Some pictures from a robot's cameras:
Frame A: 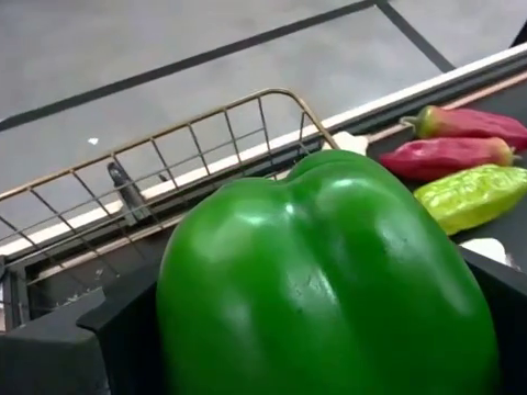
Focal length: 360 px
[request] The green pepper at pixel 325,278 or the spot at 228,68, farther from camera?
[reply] spot at 228,68
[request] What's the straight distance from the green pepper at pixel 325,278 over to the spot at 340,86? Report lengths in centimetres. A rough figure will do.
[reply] 162
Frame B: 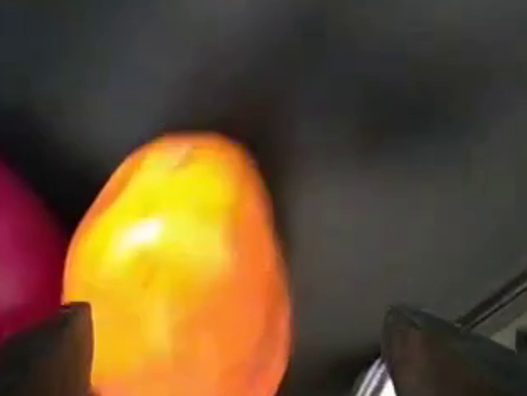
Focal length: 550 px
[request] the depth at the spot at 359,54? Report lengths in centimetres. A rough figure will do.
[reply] 16
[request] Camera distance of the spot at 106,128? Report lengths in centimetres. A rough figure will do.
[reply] 18
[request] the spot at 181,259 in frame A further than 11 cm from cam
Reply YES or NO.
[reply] NO.
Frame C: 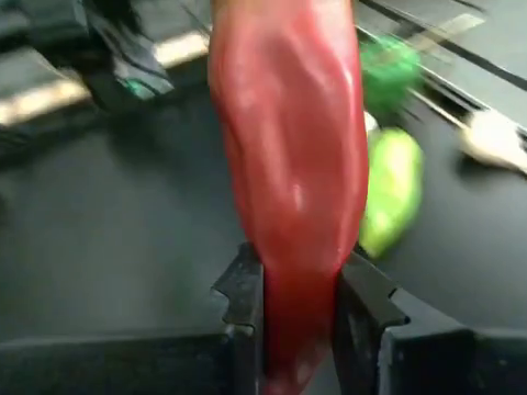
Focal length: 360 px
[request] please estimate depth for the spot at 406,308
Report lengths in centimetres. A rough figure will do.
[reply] 7
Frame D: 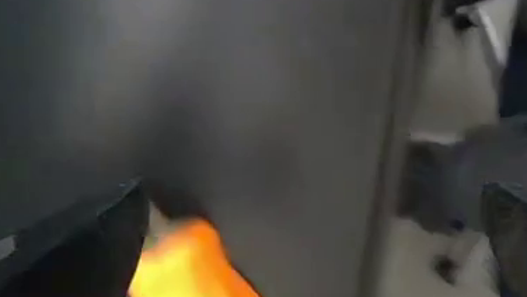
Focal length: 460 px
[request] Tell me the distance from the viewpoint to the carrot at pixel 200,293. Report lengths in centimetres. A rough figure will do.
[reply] 17
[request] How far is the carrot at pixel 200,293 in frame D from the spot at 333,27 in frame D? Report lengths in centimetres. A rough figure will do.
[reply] 12
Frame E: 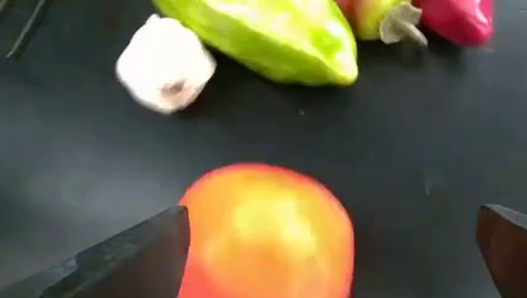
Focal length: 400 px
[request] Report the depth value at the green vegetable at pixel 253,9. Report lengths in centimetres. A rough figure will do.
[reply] 18
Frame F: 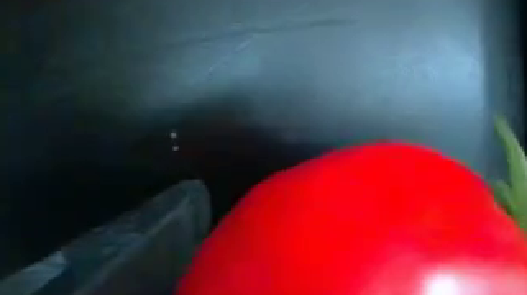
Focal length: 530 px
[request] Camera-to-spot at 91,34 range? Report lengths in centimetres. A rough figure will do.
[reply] 10
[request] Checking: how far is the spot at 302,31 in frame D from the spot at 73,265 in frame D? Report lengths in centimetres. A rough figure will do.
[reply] 15
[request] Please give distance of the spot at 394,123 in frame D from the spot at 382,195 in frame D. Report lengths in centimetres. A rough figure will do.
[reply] 3
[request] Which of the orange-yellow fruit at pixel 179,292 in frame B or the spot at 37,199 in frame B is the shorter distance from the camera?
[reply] orange-yellow fruit at pixel 179,292 in frame B
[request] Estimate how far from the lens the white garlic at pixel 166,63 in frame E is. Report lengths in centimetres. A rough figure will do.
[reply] 19
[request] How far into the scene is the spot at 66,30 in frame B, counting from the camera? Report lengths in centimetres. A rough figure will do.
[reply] 16
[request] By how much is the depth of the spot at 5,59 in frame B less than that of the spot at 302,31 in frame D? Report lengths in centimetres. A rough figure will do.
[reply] 3
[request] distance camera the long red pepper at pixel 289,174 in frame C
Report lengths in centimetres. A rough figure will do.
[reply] 8
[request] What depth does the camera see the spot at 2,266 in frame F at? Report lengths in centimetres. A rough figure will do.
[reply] 10
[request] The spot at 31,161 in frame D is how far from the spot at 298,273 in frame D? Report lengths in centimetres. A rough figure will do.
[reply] 12
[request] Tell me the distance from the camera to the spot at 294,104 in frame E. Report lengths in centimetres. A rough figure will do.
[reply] 21
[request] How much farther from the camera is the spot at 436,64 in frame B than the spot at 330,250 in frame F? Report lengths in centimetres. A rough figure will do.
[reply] 9
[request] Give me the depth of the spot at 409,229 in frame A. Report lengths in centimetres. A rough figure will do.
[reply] 6
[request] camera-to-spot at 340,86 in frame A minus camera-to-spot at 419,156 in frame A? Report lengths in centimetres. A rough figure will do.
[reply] 124
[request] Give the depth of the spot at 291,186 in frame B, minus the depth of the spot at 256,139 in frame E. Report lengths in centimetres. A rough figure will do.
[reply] -4
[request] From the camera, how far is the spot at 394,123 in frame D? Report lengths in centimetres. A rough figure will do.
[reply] 21
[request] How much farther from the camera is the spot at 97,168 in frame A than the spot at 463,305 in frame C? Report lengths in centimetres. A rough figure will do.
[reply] 120
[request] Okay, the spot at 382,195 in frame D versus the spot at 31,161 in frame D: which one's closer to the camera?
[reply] spot at 31,161 in frame D
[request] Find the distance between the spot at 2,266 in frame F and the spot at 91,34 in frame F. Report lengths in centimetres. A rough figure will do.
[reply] 5
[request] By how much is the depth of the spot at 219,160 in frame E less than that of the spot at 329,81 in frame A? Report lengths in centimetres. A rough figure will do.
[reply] 138
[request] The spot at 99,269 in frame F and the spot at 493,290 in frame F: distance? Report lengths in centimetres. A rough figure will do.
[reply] 5
